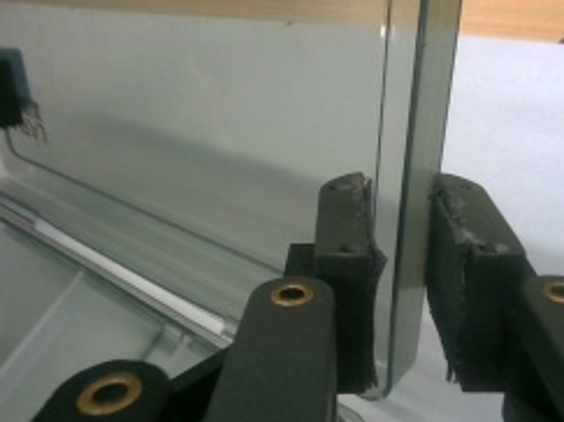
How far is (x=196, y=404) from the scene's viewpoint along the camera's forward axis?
66mm

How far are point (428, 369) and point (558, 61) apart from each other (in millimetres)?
132

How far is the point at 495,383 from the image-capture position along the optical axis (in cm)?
7.5

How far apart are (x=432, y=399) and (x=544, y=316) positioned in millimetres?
84

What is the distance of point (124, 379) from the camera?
0.208 ft

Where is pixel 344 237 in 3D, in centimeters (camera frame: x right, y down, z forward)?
(1.1, 0.4, 8.2)

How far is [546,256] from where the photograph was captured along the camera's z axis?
14.4 centimetres

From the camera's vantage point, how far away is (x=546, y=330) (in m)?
0.060

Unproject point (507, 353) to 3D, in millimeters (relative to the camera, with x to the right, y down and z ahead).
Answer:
(34, 22, 71)

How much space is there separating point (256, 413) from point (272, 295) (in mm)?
23

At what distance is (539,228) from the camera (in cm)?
15.0

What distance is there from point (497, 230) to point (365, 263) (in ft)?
0.078

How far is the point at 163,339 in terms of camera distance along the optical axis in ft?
0.606

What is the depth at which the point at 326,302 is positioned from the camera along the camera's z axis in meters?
0.071

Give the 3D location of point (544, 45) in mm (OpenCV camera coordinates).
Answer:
(106, -68, 193)

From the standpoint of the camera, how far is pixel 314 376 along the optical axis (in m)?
0.057

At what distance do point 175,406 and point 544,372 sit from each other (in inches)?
1.78

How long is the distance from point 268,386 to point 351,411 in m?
0.095
